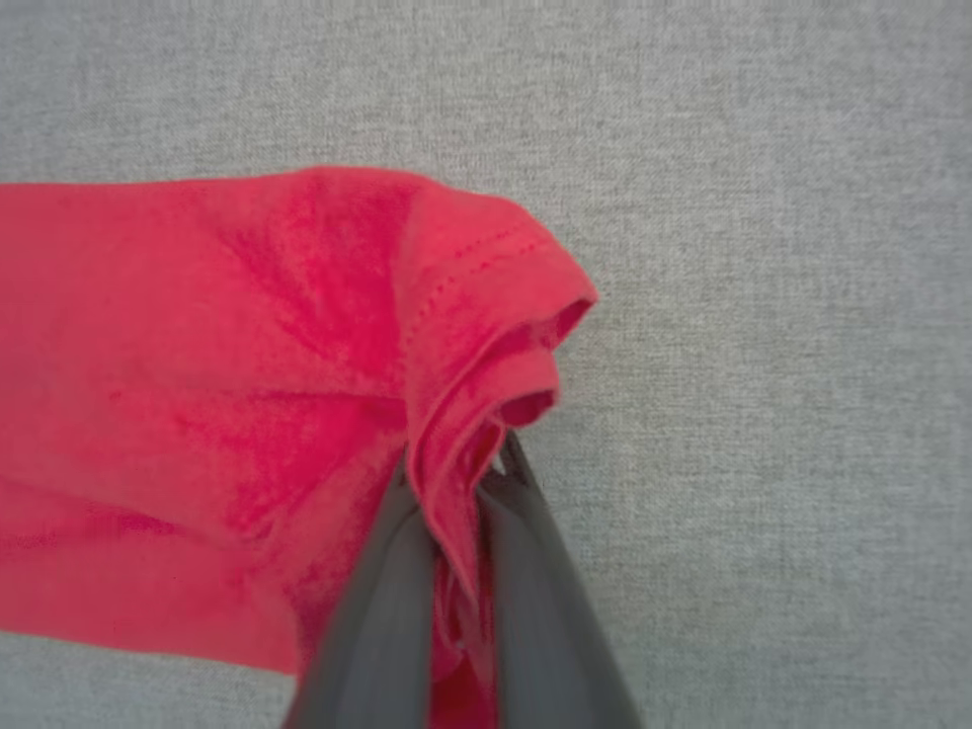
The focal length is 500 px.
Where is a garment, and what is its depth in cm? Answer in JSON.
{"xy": [133, 371], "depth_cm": 13.8}
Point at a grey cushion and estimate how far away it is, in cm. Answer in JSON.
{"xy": [803, 168], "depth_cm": 12.2}
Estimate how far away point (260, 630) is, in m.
0.13
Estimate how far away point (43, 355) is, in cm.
14.3
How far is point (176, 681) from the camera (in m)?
0.15
